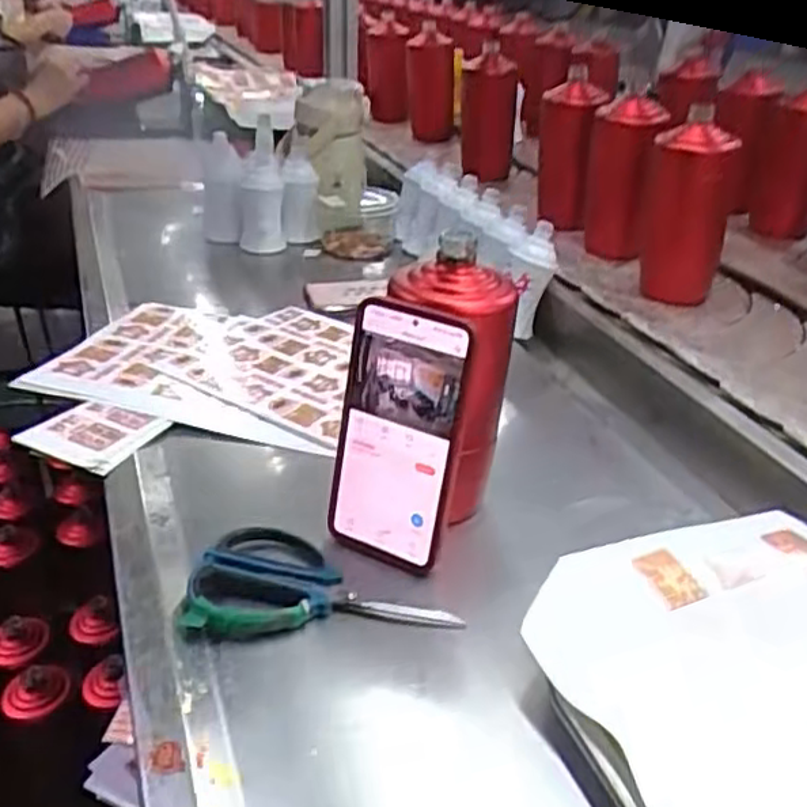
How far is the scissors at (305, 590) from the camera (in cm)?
51.8
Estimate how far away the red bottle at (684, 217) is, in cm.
89.5
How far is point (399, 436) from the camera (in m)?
0.515
